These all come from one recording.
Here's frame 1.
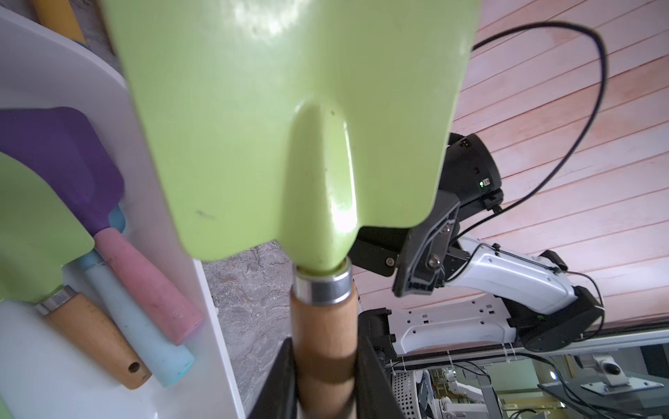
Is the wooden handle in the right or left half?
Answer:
left
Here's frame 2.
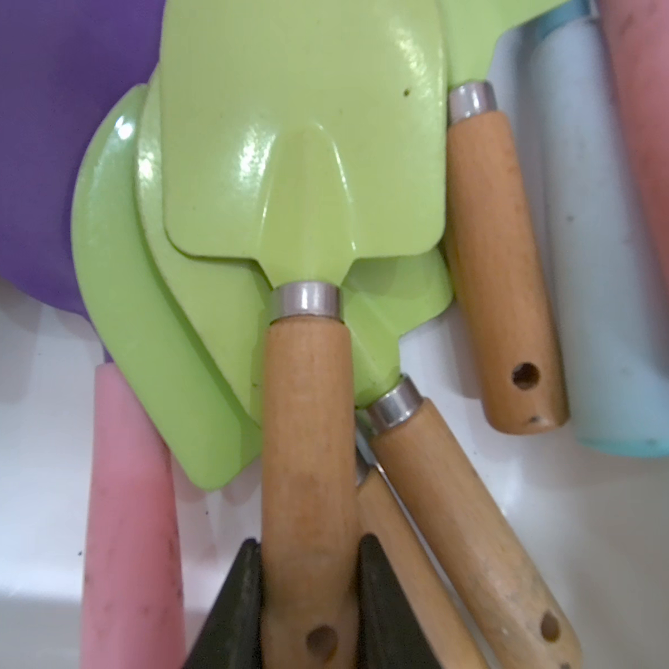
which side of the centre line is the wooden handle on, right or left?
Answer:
right
